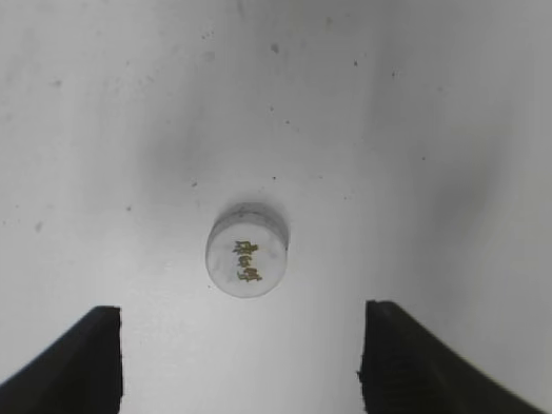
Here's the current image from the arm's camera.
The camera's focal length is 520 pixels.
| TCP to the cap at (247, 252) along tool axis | 5.9 cm. |
